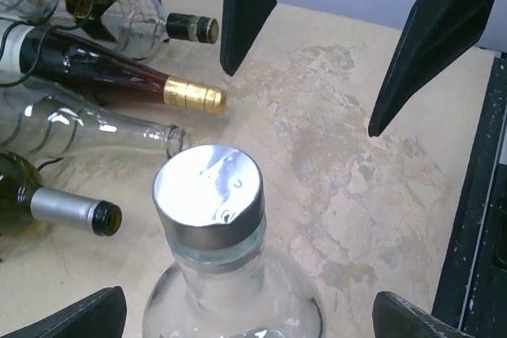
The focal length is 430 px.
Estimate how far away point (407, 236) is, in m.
0.403
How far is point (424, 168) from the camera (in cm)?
45.1
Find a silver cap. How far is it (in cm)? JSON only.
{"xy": [209, 184], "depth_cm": 12.7}
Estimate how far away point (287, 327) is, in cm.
19.2
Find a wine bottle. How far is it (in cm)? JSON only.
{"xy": [29, 119], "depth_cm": 40.4}
